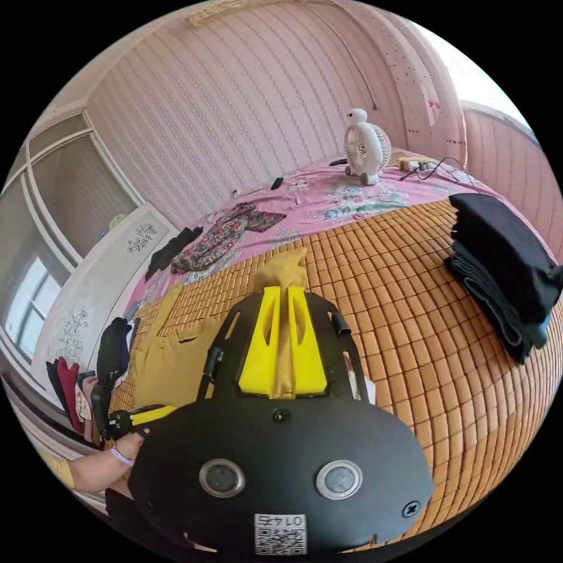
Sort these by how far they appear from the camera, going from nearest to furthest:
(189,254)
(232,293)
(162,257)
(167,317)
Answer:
(232,293) < (167,317) < (189,254) < (162,257)

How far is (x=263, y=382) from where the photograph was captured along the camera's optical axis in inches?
2.34

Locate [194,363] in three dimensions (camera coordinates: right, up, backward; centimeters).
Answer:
(-19.9, -16.9, -31.4)

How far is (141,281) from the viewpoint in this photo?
3.200ft

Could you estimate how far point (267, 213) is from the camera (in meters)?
0.622

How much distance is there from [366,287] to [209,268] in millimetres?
522

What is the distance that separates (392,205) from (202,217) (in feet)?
4.619

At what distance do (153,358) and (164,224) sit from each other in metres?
1.443

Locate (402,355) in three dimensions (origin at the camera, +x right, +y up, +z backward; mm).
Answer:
(155, -88, -172)

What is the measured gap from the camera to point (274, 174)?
3.698 ft

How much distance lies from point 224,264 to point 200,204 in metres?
1.160

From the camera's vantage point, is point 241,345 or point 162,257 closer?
point 241,345

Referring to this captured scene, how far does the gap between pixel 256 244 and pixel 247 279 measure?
14.9 centimetres

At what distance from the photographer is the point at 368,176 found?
1.491ft

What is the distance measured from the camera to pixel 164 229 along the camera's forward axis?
1278 mm

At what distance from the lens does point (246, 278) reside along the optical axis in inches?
16.50

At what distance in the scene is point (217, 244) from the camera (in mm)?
606

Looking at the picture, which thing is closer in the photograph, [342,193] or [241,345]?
[241,345]

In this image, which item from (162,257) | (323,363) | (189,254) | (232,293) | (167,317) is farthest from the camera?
(162,257)

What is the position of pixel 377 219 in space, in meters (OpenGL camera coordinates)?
(0.236, 0.170, -0.350)

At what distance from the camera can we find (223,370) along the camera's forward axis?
0.063 metres

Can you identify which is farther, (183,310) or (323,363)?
(183,310)

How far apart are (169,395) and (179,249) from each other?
952 millimetres
